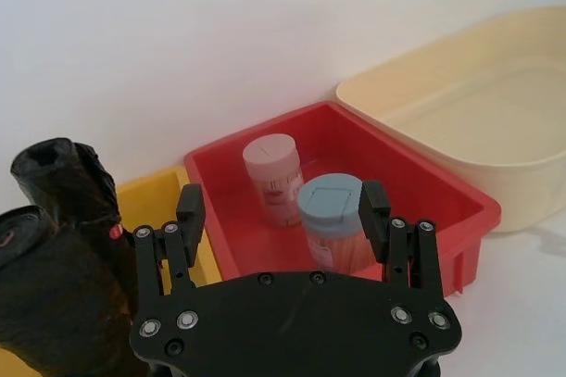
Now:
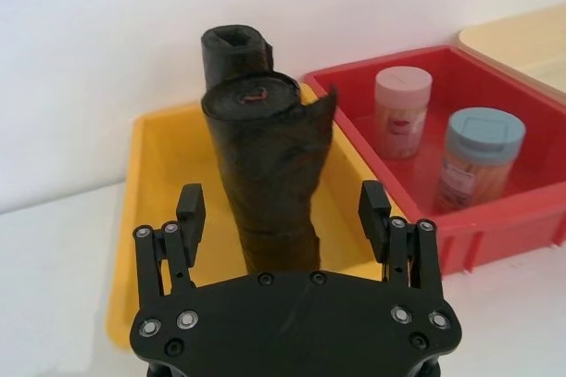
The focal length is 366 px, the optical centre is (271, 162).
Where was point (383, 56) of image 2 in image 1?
[266, 121]
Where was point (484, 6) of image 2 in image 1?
[357, 57]
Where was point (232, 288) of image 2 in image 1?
on the gripper
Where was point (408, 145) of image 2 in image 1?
[291, 213]
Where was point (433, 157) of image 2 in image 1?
hidden
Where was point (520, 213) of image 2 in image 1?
hidden
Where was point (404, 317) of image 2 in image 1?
on the gripper
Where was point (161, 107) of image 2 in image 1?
hidden
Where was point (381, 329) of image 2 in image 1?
on the gripper
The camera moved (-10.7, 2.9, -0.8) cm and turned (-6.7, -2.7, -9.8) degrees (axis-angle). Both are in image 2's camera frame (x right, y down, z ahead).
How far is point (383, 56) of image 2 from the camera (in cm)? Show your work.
In image 1: (266, 121)
Lens distortion: small
Corrected for the turn = (266, 121) rotated by (6.7, 2.7, 9.8) degrees = (294, 78)
Disparity in x = 294 − 383 = -89 px
Pixels from centre = 294 − 271 = 23 px
Depth = (focal length × move right − pixels from centre × move ahead) ÷ disparity = (366 × (-10.7) − 23 × (-0.8)) ÷ (-89) = (-3916.2 − (-18.4)) ÷ (-89) = -3897.8 ÷ (-89) = 43.8 cm
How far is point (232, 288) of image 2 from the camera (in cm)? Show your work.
In image 1: it moves with the camera, so can't triangulate
Depth by eye ≈ 11.0 cm
